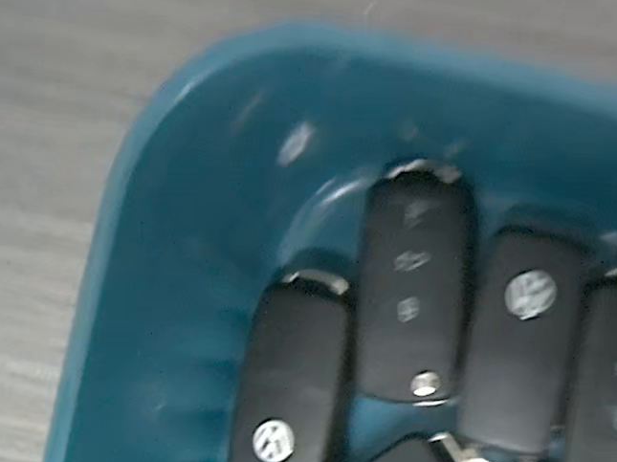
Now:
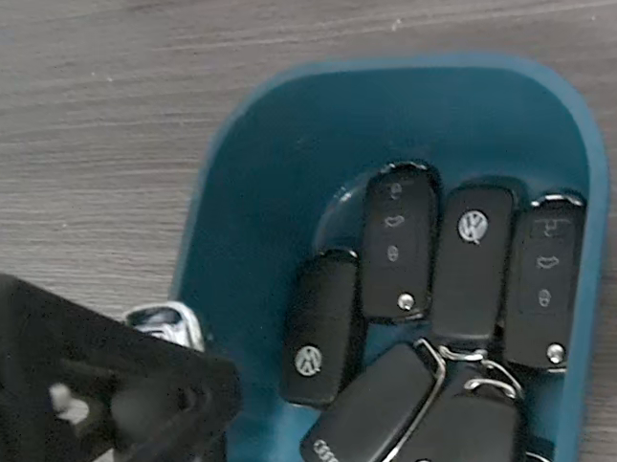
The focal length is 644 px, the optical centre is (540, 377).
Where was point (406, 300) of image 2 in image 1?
[423, 383]
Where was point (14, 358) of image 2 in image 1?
moved
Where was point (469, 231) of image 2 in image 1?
[522, 303]
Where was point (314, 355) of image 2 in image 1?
[281, 435]
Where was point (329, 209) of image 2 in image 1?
[306, 209]
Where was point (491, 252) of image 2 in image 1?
[552, 335]
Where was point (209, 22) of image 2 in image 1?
out of view
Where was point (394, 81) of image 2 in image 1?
[455, 82]
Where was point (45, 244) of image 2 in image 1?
out of view
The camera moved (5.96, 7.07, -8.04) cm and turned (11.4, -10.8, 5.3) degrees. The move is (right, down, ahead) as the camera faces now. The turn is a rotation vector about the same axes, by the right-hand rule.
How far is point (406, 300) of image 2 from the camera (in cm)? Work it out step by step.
In image 1: (423, 383)
Lens distortion: small
Without the rotation = (423, 383) rotated by (-11.4, 10.8, -5.3) degrees = (552, 517)
Parallax in y = 517 - 300 = 217 px
Pixels from centre = 517 - 377 = 140 px
Depth = (focal length × move down - pixels from centre × move ahead) / parallax = (644 × 7.07 - 140 × (-8.04)) / 217 = (4553.08 - (-1125.6)) / 217 = 5678.68 / 217 = 26.2 cm
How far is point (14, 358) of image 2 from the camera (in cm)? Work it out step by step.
In image 1: it moved, so can't triangulate
Depth ≈ 12.8 cm
